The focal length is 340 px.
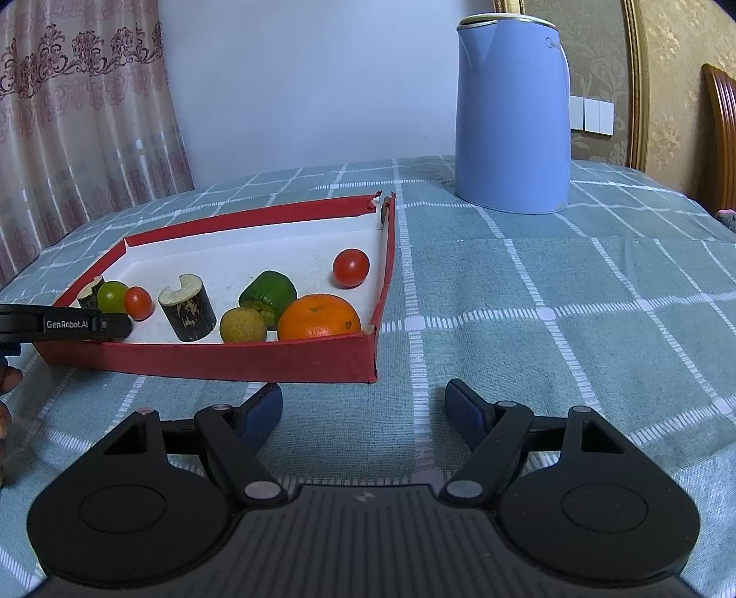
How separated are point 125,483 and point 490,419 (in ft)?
0.317

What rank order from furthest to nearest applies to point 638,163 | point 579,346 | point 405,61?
point 405,61 → point 638,163 → point 579,346

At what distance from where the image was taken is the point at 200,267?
30.7 cm

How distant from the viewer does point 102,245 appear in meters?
0.456

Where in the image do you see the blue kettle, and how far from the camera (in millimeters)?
[513, 115], 295 millimeters

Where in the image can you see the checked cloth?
[552, 322]

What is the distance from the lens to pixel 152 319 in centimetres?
24.8

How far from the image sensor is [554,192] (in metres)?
0.332

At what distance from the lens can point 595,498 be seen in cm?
4.5

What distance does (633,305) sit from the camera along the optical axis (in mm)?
195

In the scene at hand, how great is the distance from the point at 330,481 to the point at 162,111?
60.15 inches

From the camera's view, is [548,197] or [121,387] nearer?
[121,387]

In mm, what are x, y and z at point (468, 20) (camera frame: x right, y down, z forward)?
(113, -306, 262)

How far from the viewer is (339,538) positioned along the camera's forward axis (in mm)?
45

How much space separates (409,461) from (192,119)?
1.439 meters

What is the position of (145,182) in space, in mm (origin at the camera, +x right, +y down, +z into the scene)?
(-876, -494, 1116)

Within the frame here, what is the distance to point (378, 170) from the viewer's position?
54.0 cm

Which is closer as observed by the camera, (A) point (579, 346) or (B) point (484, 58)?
(A) point (579, 346)

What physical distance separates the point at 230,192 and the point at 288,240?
30.8cm
